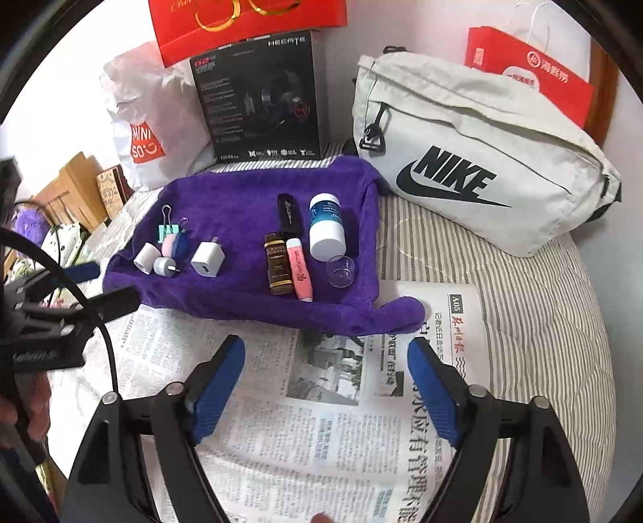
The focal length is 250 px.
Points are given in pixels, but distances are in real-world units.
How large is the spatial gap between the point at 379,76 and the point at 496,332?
1.051 ft

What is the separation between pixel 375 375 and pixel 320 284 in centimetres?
10.1

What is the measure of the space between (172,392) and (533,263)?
382 mm

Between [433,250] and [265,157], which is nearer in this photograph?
[433,250]

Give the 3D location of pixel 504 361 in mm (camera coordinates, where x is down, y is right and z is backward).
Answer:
(84, 169, -181)

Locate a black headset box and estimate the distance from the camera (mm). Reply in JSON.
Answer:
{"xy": [261, 100], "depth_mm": 313}

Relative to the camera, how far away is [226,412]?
0.574 feet

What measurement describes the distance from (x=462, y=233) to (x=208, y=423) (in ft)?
1.056

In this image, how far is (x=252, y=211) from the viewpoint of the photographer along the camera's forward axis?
1.045ft

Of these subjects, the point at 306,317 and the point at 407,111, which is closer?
the point at 306,317

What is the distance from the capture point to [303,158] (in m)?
0.400

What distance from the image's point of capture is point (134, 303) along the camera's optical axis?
0.408 feet

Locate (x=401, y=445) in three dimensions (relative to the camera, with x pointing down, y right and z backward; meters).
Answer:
(0.133, 0.058, -0.151)

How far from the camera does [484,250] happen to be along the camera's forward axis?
26.5 cm

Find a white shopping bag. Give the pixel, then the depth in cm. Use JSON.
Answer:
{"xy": [148, 120], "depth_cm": 26.0}

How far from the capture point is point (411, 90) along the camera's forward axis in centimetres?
22.3

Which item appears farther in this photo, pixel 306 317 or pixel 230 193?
pixel 230 193

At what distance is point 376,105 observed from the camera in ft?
0.825

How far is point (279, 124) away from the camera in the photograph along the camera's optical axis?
0.349 metres

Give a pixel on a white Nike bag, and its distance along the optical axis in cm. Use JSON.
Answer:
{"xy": [474, 160], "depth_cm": 21.4}
